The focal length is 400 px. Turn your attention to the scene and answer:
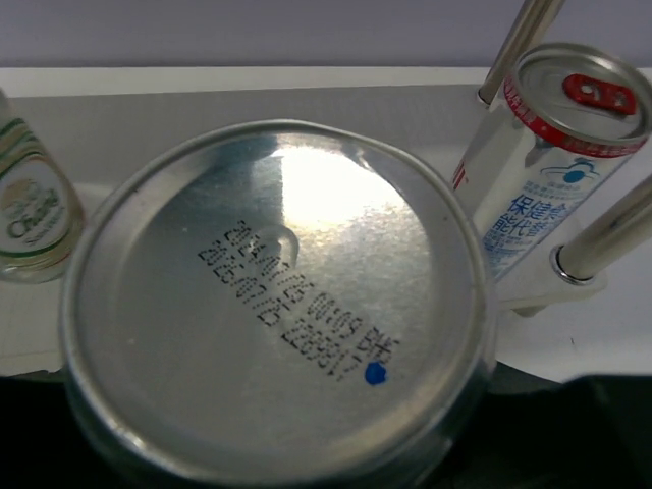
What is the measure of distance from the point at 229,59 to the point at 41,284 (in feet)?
1.01

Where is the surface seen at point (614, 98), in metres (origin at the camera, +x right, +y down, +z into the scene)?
(0.100, -0.051, 0.136)

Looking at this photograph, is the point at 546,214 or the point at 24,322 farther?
the point at 24,322

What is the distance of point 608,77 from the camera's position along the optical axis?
0.14m

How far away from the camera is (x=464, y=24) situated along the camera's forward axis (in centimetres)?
42.6

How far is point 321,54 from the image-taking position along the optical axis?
0.44 meters

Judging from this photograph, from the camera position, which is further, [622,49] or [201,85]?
[622,49]

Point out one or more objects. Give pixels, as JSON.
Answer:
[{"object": "short silver can", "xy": [275, 306]}]

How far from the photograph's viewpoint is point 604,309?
318 mm

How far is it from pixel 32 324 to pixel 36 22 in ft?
1.05

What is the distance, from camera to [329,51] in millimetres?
433

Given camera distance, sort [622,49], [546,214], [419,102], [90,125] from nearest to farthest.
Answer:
[546,214]
[90,125]
[419,102]
[622,49]

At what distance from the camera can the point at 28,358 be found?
20.6 centimetres

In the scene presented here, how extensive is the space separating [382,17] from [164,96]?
0.24 meters

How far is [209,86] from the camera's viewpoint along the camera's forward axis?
1.325ft

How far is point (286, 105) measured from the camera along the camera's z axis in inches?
12.38

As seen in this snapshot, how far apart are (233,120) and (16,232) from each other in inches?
6.54

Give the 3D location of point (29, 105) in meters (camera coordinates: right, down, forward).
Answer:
(-0.220, -0.106, 0.294)
